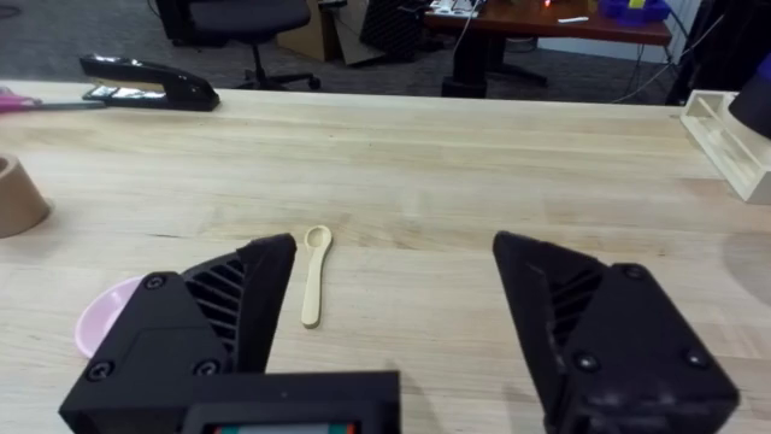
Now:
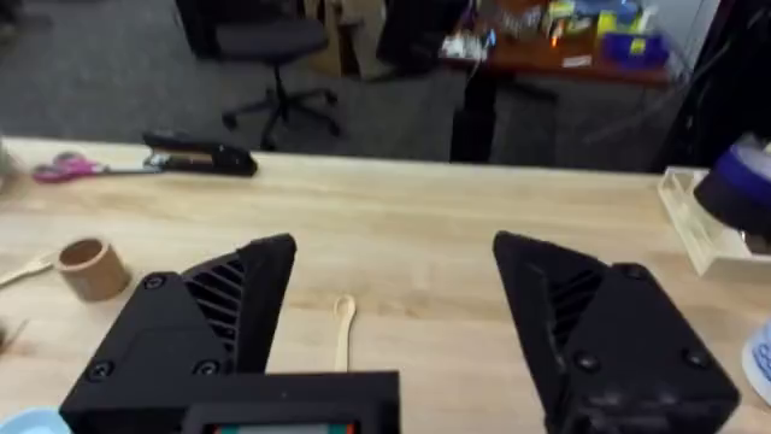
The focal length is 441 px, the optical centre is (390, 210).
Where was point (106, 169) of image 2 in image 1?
[36, 103]
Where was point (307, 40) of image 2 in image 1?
[287, 15]
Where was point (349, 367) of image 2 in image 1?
[322, 306]
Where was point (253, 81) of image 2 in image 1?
[232, 66]
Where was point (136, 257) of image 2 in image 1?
[66, 190]
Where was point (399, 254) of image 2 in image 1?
[385, 184]
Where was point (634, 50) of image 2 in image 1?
[633, 5]
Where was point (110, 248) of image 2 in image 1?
[19, 169]
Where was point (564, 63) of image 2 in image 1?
[559, 22]
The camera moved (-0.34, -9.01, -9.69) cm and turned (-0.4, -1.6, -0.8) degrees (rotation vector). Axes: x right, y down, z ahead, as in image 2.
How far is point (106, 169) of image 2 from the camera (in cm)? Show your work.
In image 1: (36, 103)
Lens distortion: small
With the camera's turn undone = (36, 103) rotated by (0.4, 1.6, 0.8) degrees = (57, 97)
Shift in y = 97 - 169 = -72 px
Pixels from centre = 97 - 210 = -113 px
Depth = (focal length * move down - pixels from centre * move ahead) / shift = (441 * (-9.01) - (-113) * (-9.69)) / (-72) = (-3973.41 - 1094.97) / (-72) = -5068.38 / (-72) = 70.4 cm
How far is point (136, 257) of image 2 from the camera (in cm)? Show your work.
In image 1: (66, 190)
Lens distortion: small
With the camera's turn undone = (66, 190) rotated by (0.4, 1.6, 0.8) degrees = (85, 183)
Shift in y = 183 - 257 = -74 px
Pixels from centre = 183 - 210 = -27 px
Depth = (focal length * move down - pixels from centre * move ahead) / shift = (441 * (-9.01) - (-27) * (-9.69)) / (-74) = (-3973.41 - 261.63) / (-74) = -4235.04 / (-74) = 57.2 cm
